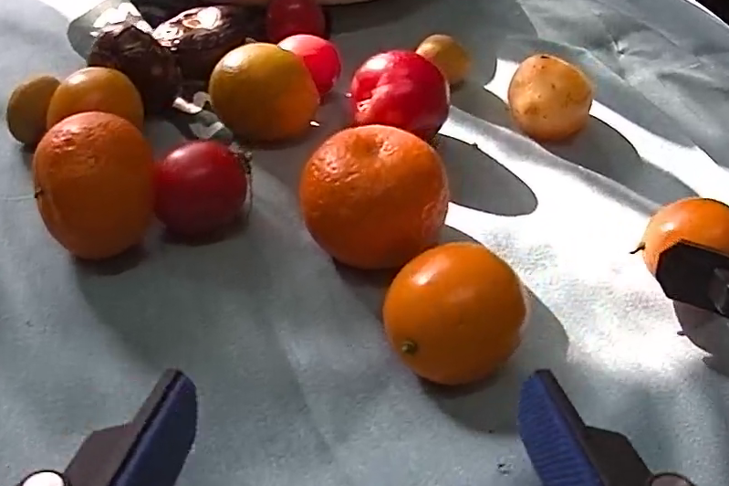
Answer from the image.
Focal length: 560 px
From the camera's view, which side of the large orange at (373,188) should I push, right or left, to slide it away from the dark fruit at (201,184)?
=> left
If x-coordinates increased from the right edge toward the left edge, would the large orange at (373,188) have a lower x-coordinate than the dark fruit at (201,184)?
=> yes
